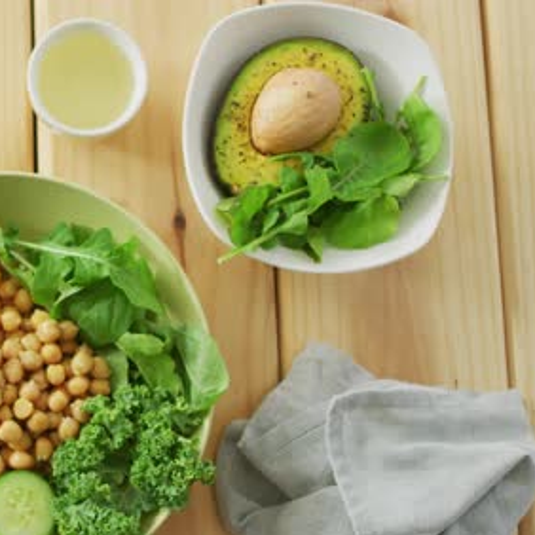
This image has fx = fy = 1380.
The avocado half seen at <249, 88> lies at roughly 0.77 m from the camera.
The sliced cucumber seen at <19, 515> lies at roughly 0.73 m from the camera.
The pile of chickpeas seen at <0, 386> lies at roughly 0.75 m from the camera.
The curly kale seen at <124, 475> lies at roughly 0.73 m from the camera.
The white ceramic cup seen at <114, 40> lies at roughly 0.79 m from the camera.
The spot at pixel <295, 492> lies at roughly 0.77 m from the camera.
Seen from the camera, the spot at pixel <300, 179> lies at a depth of 0.76 m.
